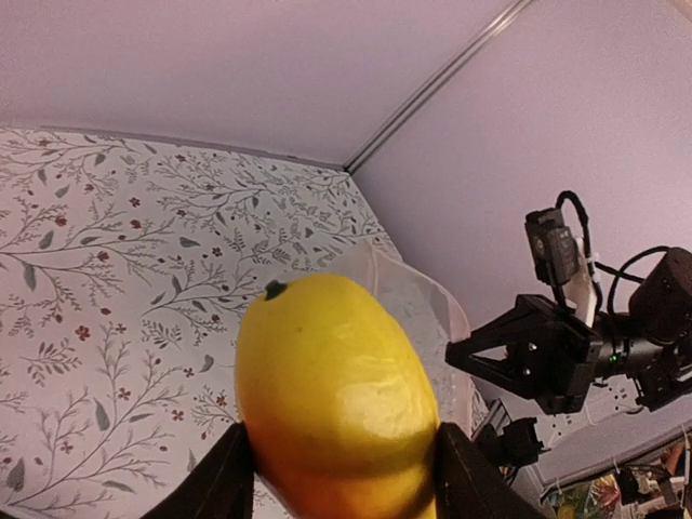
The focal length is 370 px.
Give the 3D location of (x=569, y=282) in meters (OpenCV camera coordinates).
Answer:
(0.168, 0.021, 0.238)

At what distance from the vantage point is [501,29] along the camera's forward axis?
2.432 ft

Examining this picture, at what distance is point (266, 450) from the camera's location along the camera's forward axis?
78mm

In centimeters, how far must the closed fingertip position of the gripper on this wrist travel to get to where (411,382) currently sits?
2.9

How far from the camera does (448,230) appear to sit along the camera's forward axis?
0.875m

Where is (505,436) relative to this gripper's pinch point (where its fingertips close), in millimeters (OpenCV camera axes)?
(304, 287, 492)

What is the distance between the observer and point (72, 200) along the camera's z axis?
0.392m

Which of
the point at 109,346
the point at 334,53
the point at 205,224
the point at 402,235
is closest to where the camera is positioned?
the point at 109,346

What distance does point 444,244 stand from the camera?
880 millimetres

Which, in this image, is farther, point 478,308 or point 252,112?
point 478,308

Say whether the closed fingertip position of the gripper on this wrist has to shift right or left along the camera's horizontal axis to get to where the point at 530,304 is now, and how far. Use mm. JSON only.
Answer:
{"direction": "right", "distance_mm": 151}

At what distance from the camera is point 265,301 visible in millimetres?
90

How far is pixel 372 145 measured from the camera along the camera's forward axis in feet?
3.196

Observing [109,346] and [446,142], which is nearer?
[109,346]

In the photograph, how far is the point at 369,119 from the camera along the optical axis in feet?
2.895

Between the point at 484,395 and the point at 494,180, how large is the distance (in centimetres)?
51.9

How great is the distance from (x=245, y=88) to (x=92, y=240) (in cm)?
38.4

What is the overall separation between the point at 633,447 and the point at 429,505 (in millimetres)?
918

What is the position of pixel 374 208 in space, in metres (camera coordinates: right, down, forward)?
(0.088, -0.127, 1.002)

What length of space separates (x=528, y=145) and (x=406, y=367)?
81.8cm

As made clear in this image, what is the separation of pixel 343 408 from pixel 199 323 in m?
0.407

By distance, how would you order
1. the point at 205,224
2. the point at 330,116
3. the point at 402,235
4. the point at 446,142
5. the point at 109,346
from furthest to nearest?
1. the point at 402,235
2. the point at 446,142
3. the point at 330,116
4. the point at 205,224
5. the point at 109,346

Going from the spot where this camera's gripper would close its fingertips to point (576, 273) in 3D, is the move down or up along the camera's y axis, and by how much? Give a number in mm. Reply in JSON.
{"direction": "up", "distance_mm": 38}

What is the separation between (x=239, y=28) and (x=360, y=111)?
0.409 metres

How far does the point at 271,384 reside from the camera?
77 millimetres

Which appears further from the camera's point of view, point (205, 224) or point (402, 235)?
point (402, 235)

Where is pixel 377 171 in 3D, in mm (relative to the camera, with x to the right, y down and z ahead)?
(97, -228, 989)
